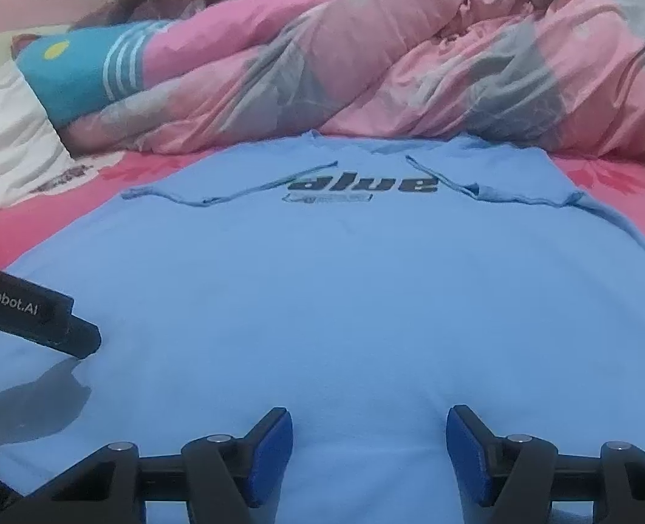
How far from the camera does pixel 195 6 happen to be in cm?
104.6

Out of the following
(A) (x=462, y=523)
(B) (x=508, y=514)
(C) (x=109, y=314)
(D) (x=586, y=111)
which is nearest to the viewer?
(B) (x=508, y=514)

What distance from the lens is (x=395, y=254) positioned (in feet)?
0.867

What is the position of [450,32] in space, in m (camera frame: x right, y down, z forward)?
(0.192, -0.373, 0.644)

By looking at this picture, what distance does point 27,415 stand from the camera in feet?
0.525

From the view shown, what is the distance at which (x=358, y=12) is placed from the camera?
1.944ft

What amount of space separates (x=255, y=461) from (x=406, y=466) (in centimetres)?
5.5

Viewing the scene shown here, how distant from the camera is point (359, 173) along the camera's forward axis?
0.456m

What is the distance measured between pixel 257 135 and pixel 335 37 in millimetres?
178

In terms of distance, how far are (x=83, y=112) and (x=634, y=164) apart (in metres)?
0.868

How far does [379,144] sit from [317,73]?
0.152m

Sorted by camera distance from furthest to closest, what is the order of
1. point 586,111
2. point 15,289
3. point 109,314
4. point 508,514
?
point 586,111
point 109,314
point 15,289
point 508,514

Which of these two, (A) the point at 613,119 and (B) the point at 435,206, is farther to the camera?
(A) the point at 613,119

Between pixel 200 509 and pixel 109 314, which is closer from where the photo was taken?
pixel 200 509

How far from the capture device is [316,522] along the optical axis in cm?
11.4

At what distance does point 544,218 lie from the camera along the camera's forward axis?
310mm

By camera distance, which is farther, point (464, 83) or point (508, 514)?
point (464, 83)

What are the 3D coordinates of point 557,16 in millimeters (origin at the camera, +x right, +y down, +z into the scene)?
(311, -355, 509)

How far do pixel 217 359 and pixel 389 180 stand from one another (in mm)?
295

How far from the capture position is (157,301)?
237 millimetres

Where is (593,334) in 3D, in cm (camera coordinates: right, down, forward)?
(11.8, 3.0, 17.3)

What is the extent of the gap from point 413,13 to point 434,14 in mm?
38

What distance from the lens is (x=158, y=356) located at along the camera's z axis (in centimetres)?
19.0
